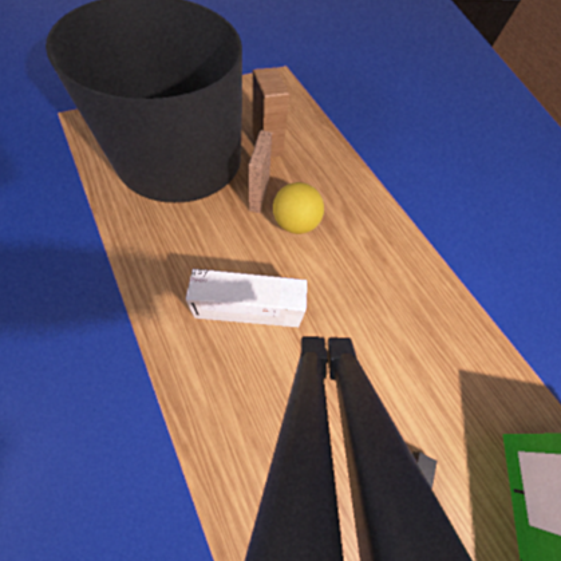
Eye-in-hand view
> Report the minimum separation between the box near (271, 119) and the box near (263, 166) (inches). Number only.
0.9
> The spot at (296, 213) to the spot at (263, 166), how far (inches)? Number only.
1.5
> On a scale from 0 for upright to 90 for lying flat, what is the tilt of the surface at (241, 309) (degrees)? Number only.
1
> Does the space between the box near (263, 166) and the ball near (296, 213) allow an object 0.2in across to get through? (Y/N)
Y
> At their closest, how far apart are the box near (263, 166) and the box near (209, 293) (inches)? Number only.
2.7
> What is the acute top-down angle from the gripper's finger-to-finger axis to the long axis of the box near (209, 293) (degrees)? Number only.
1
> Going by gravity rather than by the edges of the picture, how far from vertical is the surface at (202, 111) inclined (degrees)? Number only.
2
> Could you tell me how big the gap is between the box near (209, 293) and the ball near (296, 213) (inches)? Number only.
1.8
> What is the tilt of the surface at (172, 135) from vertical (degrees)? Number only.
2
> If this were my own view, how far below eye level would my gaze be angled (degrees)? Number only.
65
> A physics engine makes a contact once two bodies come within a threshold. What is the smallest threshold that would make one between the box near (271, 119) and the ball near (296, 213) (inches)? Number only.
2.1
